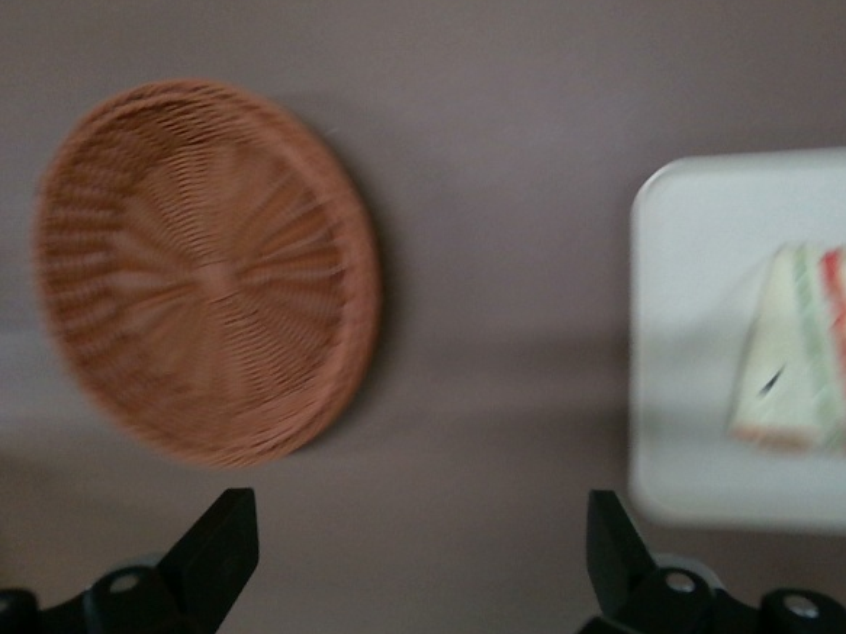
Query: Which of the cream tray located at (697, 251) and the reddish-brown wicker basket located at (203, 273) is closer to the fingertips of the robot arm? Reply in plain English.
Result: The cream tray is closer.
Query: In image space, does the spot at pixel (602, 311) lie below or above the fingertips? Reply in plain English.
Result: The spot at pixel (602, 311) appears above the fingertips in the picture.
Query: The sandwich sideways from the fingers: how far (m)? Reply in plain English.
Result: From here, 0.257 m right.
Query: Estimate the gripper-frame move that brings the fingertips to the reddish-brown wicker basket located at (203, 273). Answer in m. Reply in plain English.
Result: It's 0.208 m left, 0.037 m up and 0.318 m forward.
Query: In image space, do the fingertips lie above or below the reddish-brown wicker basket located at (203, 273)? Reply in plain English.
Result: The fingertips appear below the reddish-brown wicker basket located at (203, 273) in the picture.
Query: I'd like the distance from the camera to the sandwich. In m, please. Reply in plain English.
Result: The camera is 0.396 m from the sandwich.
